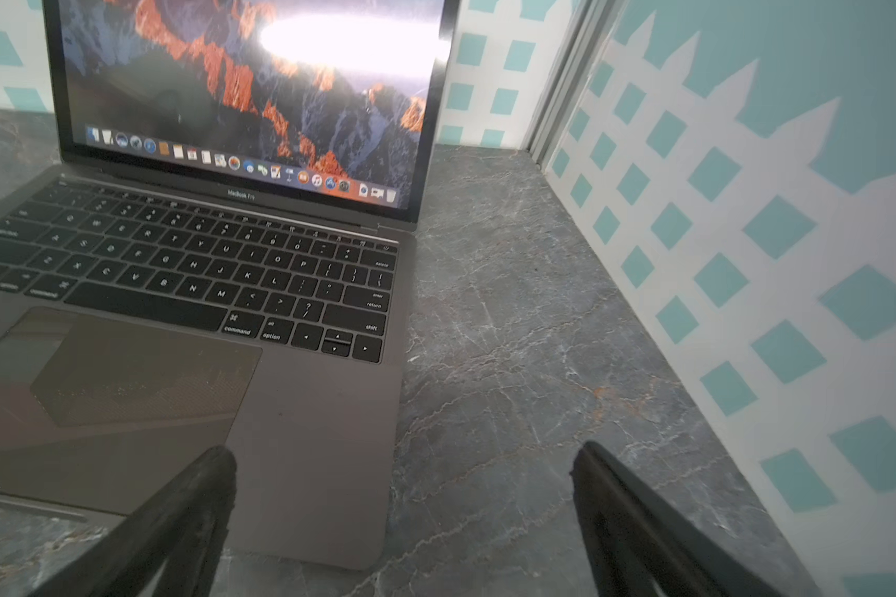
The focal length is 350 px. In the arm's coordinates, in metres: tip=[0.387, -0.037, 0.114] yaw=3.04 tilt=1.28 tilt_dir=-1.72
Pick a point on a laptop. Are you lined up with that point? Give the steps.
Laptop: at (169, 305)
Going straight down, the gripper lands at: (374, 556)
Gap right in the image ~ -0.142 m
Gap up in the image ~ 0.116 m
Image right, in the arm's axes = (cos(yaw), sin(yaw)) = (cos(3.04), sin(3.04)) = (-0.995, 0.101)
Image up, in the arm's axes = (-sin(yaw), cos(yaw)) = (-0.101, -0.995)
Move = gap right * image right + gap up * image up = -0.142 * (-0.995, 0.101) + 0.116 * (-0.101, -0.995) = (0.130, -0.130) m
Target = tip + move = (0.387, -0.037) + (0.130, -0.130) = (0.517, -0.167) m
Distance to move = sqrt(0.130**2 + (-0.130)**2) = 0.184 m
Lined up (within 0.02 m)? 0.184 >= 0.02, so no
